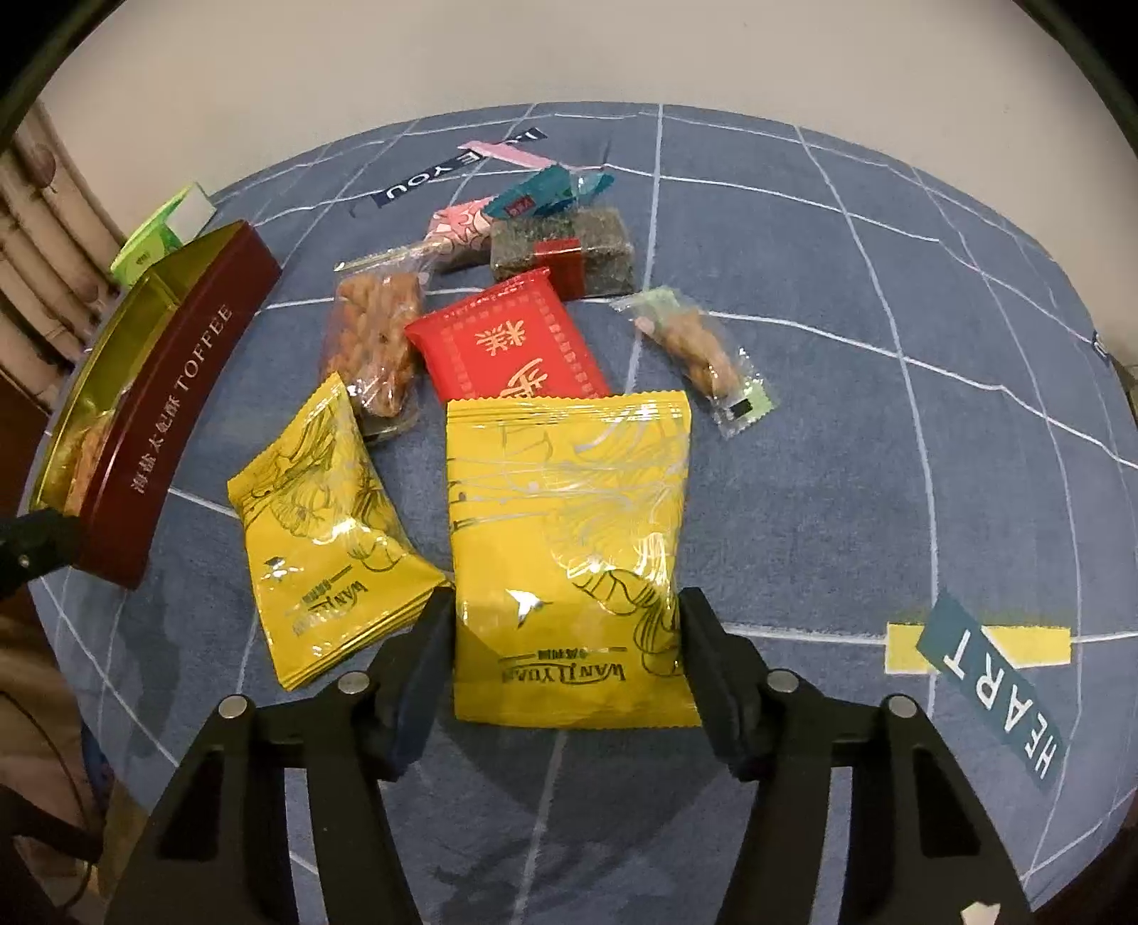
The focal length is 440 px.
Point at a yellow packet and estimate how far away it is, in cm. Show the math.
Location: (567, 492)
Edges: (455, 565), (674, 558)
Span in the image = √((674 - 455)² + (565 - 558)²) = 219 px
True span ≈ 5.7 cm
Depth = focal length · true span / span in the image = 440 · 5.7 / 219 = 11.5 cm
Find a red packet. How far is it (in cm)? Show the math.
Location: (507, 341)
Edges: (437, 390), (576, 329)
Span in the image = √((576 - 437)² + (390 - 329)²) = 152 px
True span ≈ 5.3 cm
Depth = focal length · true span / span in the image = 440 · 5.3 / 152 = 15.3 cm
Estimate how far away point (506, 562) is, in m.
0.11
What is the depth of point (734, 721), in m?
0.07
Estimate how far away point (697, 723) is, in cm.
10.5
